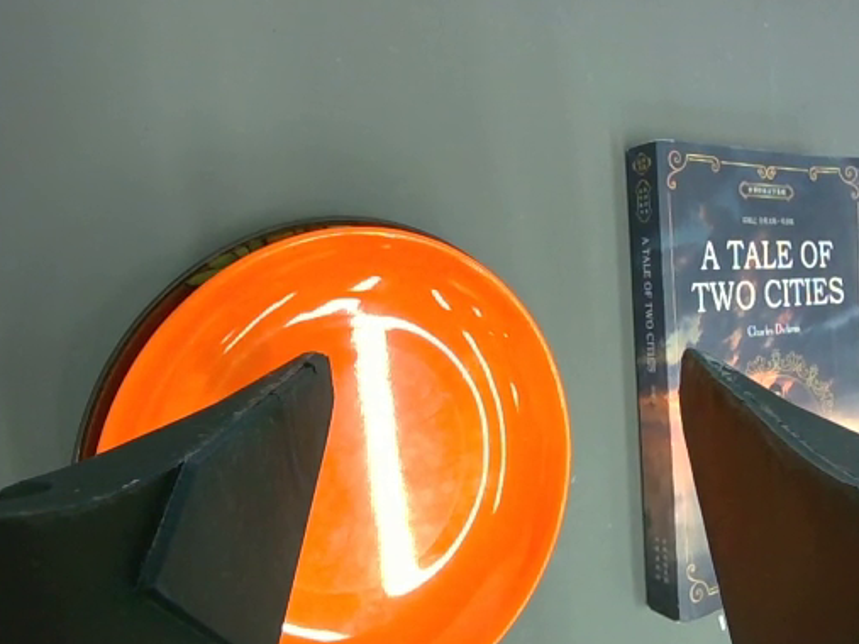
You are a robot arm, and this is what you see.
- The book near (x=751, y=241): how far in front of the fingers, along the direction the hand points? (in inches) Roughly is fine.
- 5 inches
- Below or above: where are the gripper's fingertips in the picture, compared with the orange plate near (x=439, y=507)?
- above
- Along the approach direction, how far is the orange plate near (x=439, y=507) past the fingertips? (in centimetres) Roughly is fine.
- 1 centimetre
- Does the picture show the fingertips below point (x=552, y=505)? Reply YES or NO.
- NO
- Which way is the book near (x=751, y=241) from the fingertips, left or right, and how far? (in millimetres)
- right: 118 millimetres
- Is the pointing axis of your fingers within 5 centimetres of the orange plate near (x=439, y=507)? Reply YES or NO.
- NO
